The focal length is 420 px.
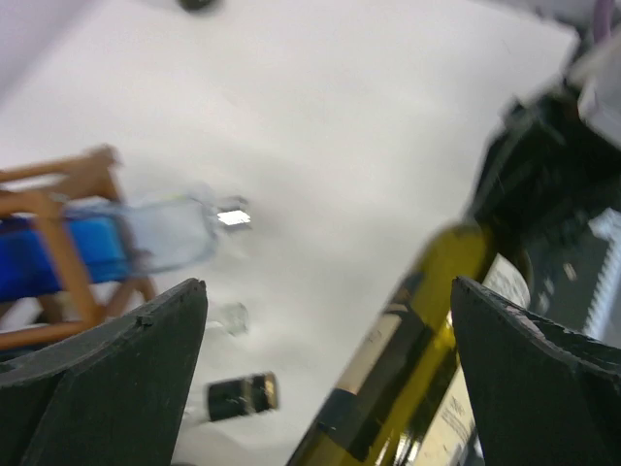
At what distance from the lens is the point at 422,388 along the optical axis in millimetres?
202

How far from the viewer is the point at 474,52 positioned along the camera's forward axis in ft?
1.948

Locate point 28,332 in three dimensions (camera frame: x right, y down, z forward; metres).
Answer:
(-0.222, 0.079, 0.340)

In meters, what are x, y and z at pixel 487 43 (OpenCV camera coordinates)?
(0.259, -0.278, 0.598)

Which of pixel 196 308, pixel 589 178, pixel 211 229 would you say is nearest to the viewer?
pixel 196 308

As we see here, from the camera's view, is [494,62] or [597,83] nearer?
[597,83]

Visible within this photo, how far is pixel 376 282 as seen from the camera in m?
0.488

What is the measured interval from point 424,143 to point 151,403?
1.668 feet

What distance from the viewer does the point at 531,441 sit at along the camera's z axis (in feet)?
0.283

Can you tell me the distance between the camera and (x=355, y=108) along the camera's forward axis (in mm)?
576

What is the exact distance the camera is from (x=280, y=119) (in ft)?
1.906

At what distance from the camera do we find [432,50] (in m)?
0.601

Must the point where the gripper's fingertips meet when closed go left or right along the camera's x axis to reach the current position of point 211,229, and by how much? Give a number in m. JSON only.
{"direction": "left", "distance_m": 0.091}

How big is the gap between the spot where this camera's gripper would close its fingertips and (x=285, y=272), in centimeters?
35.7

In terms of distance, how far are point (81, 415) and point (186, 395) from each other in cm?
5.6

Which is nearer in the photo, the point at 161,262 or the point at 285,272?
the point at 161,262

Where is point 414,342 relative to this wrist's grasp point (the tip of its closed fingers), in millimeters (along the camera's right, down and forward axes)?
(48, 38, 66)

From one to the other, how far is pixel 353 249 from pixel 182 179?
0.801 ft

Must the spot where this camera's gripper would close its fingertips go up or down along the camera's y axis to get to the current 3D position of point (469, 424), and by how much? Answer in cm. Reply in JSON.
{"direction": "down", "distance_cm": 7.5}

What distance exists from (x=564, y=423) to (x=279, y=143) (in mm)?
525

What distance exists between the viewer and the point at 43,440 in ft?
0.220

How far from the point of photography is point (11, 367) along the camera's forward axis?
79 millimetres

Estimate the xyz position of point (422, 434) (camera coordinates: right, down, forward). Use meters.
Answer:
(0.053, 0.095, 0.193)

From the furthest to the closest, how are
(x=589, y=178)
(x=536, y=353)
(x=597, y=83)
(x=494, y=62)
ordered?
(x=494, y=62) → (x=589, y=178) → (x=597, y=83) → (x=536, y=353)

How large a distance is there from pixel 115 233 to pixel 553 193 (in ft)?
1.082

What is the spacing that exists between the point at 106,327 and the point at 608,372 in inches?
4.08

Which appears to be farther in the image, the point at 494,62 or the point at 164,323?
the point at 494,62
